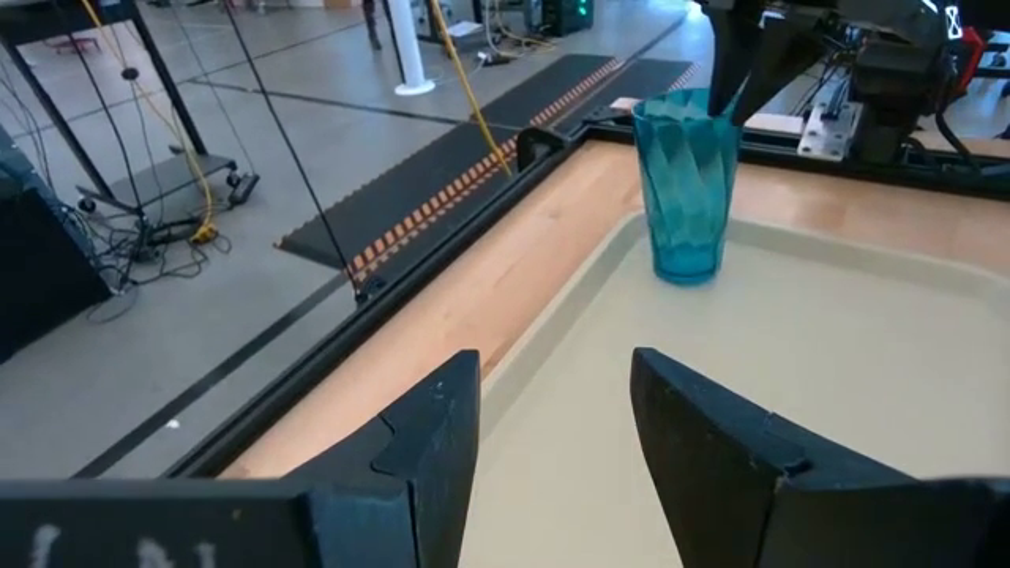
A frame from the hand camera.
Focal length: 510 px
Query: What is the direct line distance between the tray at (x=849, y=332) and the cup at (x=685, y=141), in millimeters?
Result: That's roughly 209mm.
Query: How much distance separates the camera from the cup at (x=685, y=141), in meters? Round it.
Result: That's 0.39m.
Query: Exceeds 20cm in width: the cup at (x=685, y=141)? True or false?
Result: False
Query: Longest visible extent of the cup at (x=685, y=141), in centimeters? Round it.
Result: My estimate is 17cm.
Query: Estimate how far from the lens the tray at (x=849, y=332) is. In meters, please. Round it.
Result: Estimated at 0.42m.
